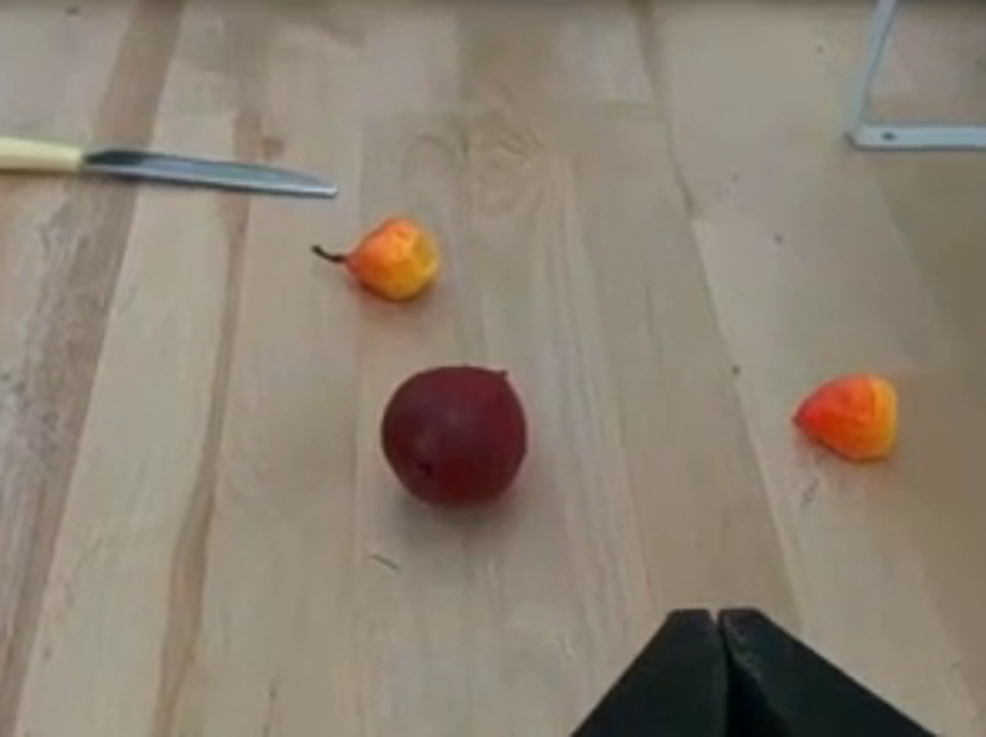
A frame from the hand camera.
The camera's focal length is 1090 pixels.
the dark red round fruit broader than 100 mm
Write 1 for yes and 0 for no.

0

